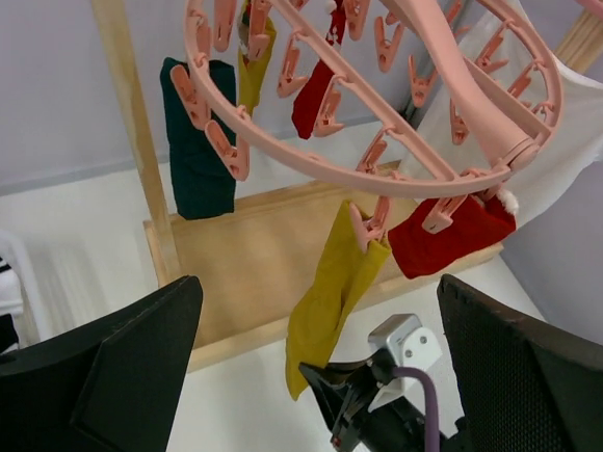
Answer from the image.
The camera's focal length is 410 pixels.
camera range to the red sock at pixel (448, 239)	31.1 centimetres
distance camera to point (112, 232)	67.6 centimetres
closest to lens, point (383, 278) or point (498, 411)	Point (498, 411)
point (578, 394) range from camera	6.6 centimetres
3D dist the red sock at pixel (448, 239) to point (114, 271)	52.7 centimetres
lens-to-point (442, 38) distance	30.4 centimetres
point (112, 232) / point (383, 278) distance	45.9 centimetres
